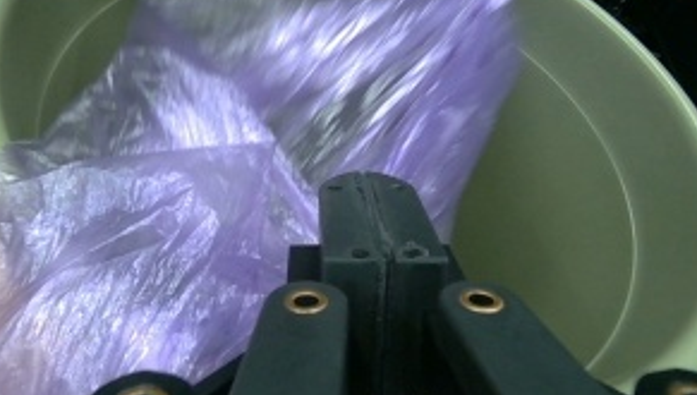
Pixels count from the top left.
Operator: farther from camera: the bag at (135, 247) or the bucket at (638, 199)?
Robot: bucket
